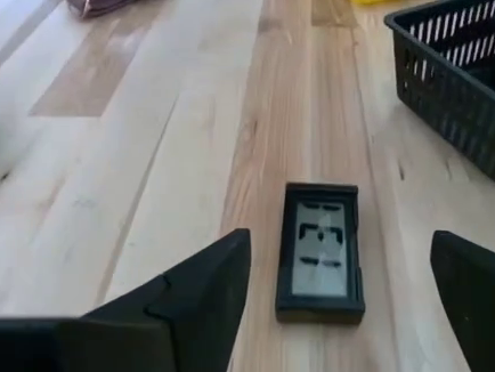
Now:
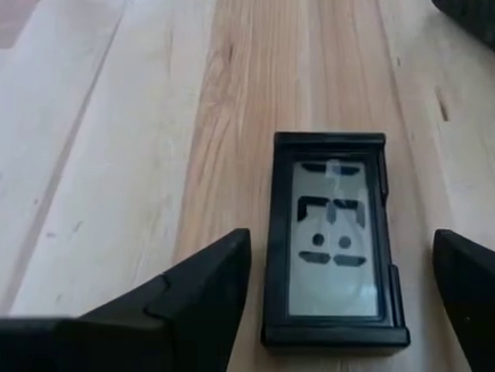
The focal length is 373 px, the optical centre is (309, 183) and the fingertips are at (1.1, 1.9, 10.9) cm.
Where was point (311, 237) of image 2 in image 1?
[308, 249]
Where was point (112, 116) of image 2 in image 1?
[172, 167]
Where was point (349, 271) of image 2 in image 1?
[331, 270]
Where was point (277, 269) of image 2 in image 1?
[286, 267]
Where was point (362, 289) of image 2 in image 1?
[338, 280]
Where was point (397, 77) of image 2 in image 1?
[371, 149]
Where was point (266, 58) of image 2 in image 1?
[280, 132]
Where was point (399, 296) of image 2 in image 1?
[361, 285]
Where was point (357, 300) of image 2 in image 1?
[334, 287]
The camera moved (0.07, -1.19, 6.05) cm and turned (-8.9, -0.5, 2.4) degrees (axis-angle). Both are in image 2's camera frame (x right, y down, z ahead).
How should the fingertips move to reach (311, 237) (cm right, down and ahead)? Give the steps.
In image 1: (308, 249)
Lens distortion: small
Corrected for the turn = (308, 249) rotated by (8.9, 0.5, -2.4) degrees = (313, 190)
Shift in y = 190 − 237 = -47 px
Pixels from centre = 190 − 183 = 7 px
Depth = (focal length × move down − pixels from centre × move ahead) / shift = (373 × (-1.19) − 7 × 6.05) / (-47) = (-443.87 − 42.35) / (-47) = -486.22 / (-47) = 10.3 cm
Right of the camera = (x − centre x) × depth / focal length = (311 − 309) × 10.3 / 373 = 0.1 cm
Down from the camera = (y − centre y) × depth / focal length = (237 − 183) × 10.3 / 373 = 1.5 cm
Offset = (right, down, depth) − fingertips = (0.1, 1.5, 10.3) − (1.1, 1.9, 10.9) = (-1.0, -0.4, -0.6) cm
Would the fingertips close on that exact spot? yes
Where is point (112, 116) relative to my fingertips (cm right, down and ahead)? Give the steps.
In image 1: (172, 167)
Lens distortion: small
Corrected for the turn = (172, 167) rotated by (8.9, 0.5, -2.4) degrees = (172, 114)
Shift in x = 172 − 112 = 60 px
Pixels from centre = 172 − 309 = -137 px
Depth = (focal length × move right − pixels from centre × move ahead) / shift = (373 × 0.07 − (-137) × 6.05) / 60 = (26.11 − (-828.85)) / 60 = 854.96 / 60 = 14.2 cm
Right of the camera = (x − centre x) × depth / focal length = (112 − 309) × 14.2 / 373 = -7.5 cm
Down from the camera = (y − centre y) × depth / focal length = (116 − 183) × 14.2 / 373 = -2.6 cm
Offset = (right, down, depth) − fingertips = (-7.5, -2.6, 14.2) − (1.1, 1.9, 10.9) = (-8.6, -4.5, 3.3) cm
Would the fingertips close on that exact spot? no
